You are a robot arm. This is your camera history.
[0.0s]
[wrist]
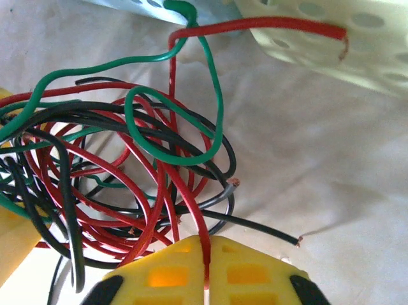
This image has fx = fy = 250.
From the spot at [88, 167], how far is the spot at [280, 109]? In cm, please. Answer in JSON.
{"estimate_cm": 12.2}
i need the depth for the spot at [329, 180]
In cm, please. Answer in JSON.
{"estimate_cm": 11.4}
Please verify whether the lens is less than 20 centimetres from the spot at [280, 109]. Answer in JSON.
{"estimate": true}
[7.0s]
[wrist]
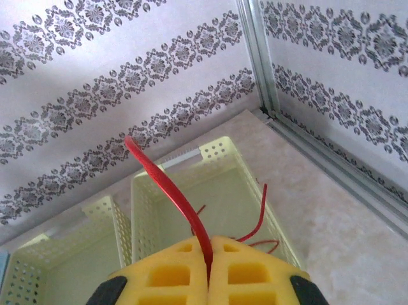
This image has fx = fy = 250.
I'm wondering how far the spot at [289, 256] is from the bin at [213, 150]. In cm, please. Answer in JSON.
{"estimate_cm": 23.8}
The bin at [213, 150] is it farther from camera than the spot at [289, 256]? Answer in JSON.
{"estimate": true}
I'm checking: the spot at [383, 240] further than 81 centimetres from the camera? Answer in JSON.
{"estimate": false}
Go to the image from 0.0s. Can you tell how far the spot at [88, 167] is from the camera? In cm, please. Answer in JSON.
{"estimate_cm": 16.1}
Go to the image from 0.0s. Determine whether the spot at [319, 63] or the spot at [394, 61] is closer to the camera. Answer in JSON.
{"estimate": "spot at [394, 61]"}
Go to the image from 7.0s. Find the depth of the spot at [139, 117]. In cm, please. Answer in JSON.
{"estimate_cm": 58.5}
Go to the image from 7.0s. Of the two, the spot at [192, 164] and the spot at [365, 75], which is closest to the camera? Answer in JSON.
{"estimate": "spot at [365, 75]"}
